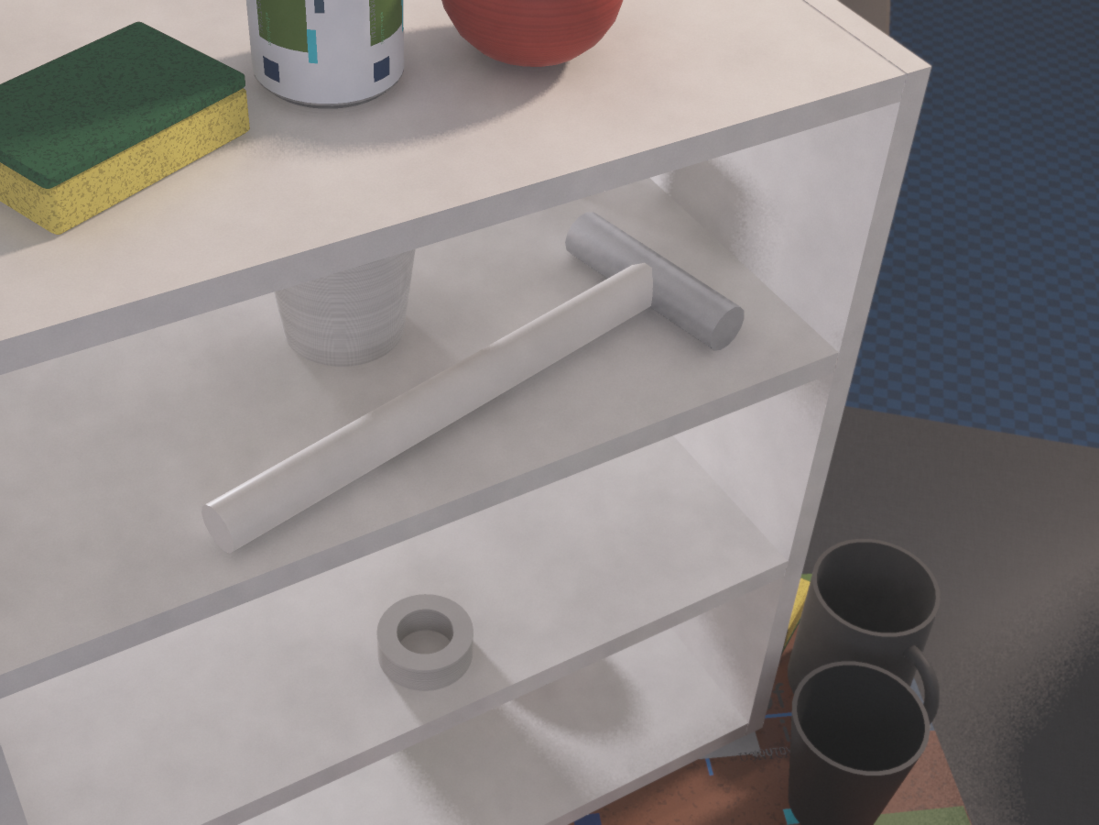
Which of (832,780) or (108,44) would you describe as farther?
(832,780)

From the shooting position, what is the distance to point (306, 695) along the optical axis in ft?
2.705

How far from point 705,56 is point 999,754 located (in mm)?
588

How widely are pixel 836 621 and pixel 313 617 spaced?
0.350 m

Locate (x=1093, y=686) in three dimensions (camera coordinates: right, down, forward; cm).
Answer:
(39.7, 20.0, 109.0)

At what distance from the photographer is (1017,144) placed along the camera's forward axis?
2.758m

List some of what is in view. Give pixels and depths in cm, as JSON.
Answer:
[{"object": "mug", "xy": [870, 602], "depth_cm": 108.1}, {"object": "hammer", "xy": [482, 378], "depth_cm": 73.7}]

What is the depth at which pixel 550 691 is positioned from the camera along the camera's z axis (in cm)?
104.2

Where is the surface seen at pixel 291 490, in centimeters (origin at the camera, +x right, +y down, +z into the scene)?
(-11.7, 3.5, 67.6)

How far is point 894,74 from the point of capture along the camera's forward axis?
0.685 metres

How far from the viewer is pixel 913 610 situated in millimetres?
1051

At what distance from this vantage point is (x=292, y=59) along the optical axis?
0.619 m

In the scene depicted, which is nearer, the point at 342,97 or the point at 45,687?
the point at 342,97

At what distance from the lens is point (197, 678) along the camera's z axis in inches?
32.63

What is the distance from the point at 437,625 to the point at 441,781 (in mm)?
175

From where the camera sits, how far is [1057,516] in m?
1.215

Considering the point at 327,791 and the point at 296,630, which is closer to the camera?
the point at 296,630

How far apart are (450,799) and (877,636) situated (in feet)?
0.983
